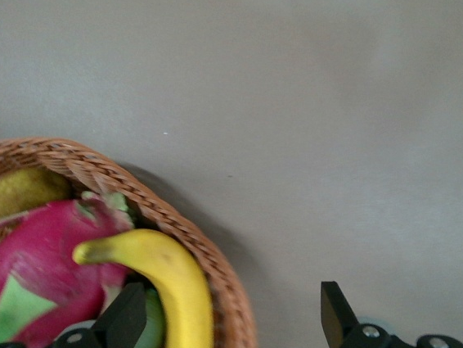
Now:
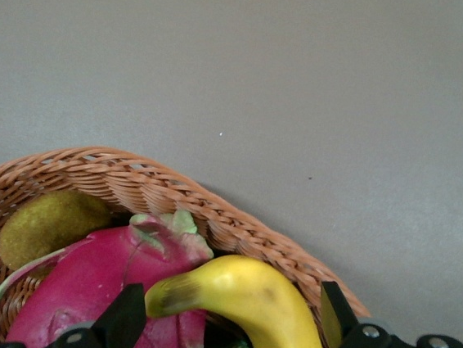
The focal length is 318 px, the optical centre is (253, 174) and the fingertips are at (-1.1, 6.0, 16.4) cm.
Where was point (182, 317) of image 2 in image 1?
[103, 266]
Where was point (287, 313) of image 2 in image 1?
[180, 273]
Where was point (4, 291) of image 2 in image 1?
out of view
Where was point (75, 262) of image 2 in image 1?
[33, 222]
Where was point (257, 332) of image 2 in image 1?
[157, 282]
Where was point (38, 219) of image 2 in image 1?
[12, 187]
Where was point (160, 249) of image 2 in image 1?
[93, 220]
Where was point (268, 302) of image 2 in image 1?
[166, 264]
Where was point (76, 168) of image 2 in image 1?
[43, 153]
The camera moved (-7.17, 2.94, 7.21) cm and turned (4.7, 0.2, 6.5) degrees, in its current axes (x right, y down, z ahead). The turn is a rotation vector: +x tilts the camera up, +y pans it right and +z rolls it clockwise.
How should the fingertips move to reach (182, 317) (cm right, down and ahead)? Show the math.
In image 1: (103, 266)
Lens distortion: small
Corrected for the turn = (103, 266) rotated by (-4.7, -0.2, -6.5) degrees = (110, 312)
Disparity in x = 110 − 182 = -72 px
Pixels from centre = 110 − 253 = -143 px
Depth = (focal length × move right − pixels from centre × move ahead) / disparity = (318 × (-7.17) − (-143) × 7.21) / (-72) = (-2280.06 − (-1031.03)) / (-72) = -1249.03 / (-72) = 17.3 cm
Right of the camera = (x − centre x) × depth / focal length = (182 − 253) × 17.3 / 318 = -3.9 cm
Down from the camera = (y − centre y) × depth / focal length = (317 − 174) × 17.3 / 318 = 7.8 cm
From the fingertips = (right, down, depth) − fingertips = (-3.9, 7.8, 17.3) − (-1.1, 6.0, 16.4) = (-2.8, 1.8, 0.9) cm
Between the fingers? no
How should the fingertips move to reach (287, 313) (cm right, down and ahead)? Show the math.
In image 1: (180, 273)
Lens distortion: small
Corrected for the turn = (180, 273) rotated by (-4.7, -0.2, -6.5) degrees = (190, 311)
Disparity in x = 190 − 287 = -97 px
Pixels from centre = 190 − 253 = -63 px
Depth = (focal length × move right − pixels from centre × move ahead) / disparity = (318 × (-7.17) − (-63) × 7.21) / (-97) = (-2280.06 − (-454.23)) / (-97) = -1825.83 / (-97) = 18.8 cm
Right of the camera = (x − centre x) × depth / focal length = (287 − 253) × 18.8 / 318 = 2.0 cm
Down from the camera = (y − centre y) × depth / focal length = (313 − 174) × 18.8 / 318 = 8.2 cm
From the fingertips = (right, down, depth) − fingertips = (2.0, 8.2, 18.8) − (-1.1, 6.0, 16.4) = (3.1, 2.2, 2.4) cm
Between the fingers? no
